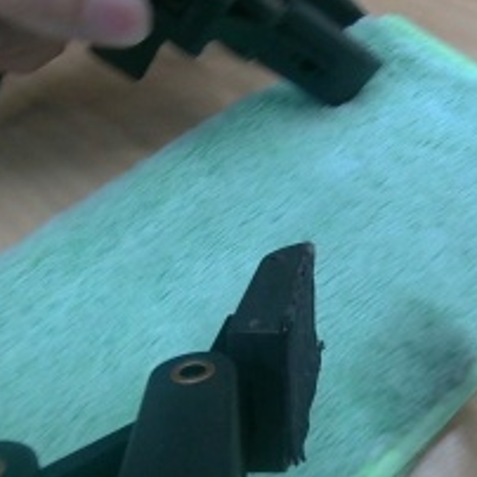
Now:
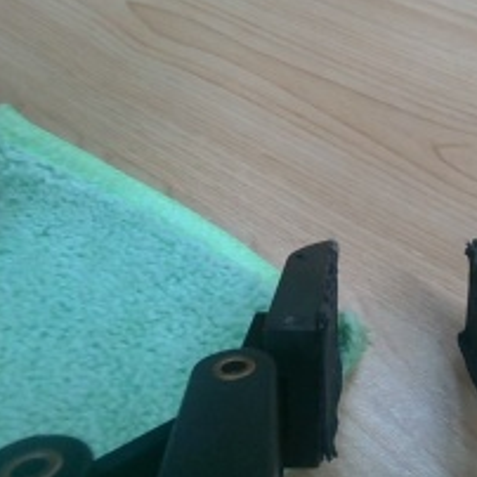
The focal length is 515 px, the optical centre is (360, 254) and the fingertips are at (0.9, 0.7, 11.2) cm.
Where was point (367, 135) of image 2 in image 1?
out of view
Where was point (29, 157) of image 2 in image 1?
[408, 43]
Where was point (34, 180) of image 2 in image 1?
[411, 58]
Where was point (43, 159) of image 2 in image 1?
[417, 46]
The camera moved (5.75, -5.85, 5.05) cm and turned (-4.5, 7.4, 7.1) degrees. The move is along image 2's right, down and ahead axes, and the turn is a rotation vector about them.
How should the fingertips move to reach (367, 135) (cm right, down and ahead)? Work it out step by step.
Match in image 1: out of view, so can't triangulate
Depth by eye ≈ 14.8 cm
Right of the camera = (x - centre x) * depth / focal length = (367 - 360) * 14.8 / 515 = 0.2 cm
Down from the camera = (y - centre y) * depth / focal length = (135 - 254) * 14.8 / 515 = -3.4 cm
Offset = (right, down, depth) - fingertips = (0.2, -3.4, 14.8) - (0.9, 0.7, 11.2) = (-0.7, -4.1, 3.6) cm
Would closing now pinch that exact spot? no
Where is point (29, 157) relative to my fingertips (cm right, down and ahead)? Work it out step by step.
Match in image 1: (408, 43)
Lens distortion: small
Corrected for the turn = (408, 43) rotated by (4.5, -7.4, -7.1) degrees = (312, -6)
Parallax in x = 312 - 29 = 283 px
Pixels from centre = 312 - 360 = -48 px
Depth = (focal length * move right - pixels from centre * move ahead) / parallax = (515 * 5.75 - (-48) * 5.05) / 283 = (2961.25 - (-242.4)) / 283 = 3203.65 / 283 = 11.3 cm
Right of the camera = (x - centre x) * depth / focal length = (29 - 360) * 11.3 / 515 = -7.3 cm
Down from the camera = (y - centre y) * depth / focal length = (157 - 254) * 11.3 / 515 = -2.1 cm
Offset = (right, down, depth) - fingertips = (-7.3, -2.1, 11.3) - (0.9, 0.7, 11.2) = (-8.2, -2.8, 0.1) cm
Would closing now pinch that exact spot? no
